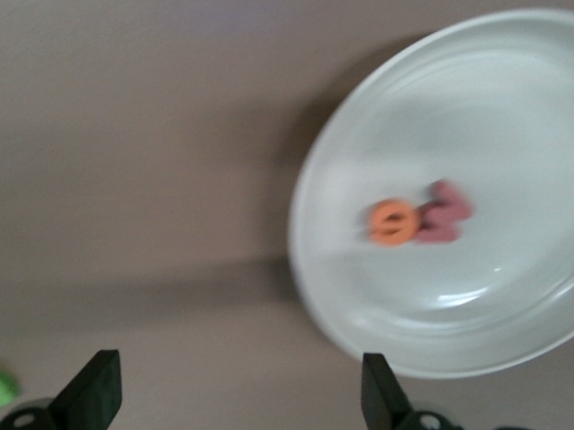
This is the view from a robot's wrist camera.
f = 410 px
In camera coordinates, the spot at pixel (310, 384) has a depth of 10.8 in.
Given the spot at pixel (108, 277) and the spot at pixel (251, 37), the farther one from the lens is the spot at pixel (108, 277).
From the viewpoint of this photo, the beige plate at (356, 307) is 9.5 in away.
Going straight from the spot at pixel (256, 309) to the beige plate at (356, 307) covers 2.3 in.
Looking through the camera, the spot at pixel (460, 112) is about 8.2 in away.
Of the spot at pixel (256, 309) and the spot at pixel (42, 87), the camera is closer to the spot at pixel (42, 87).
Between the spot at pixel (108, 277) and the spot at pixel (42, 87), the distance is 4.2 in.
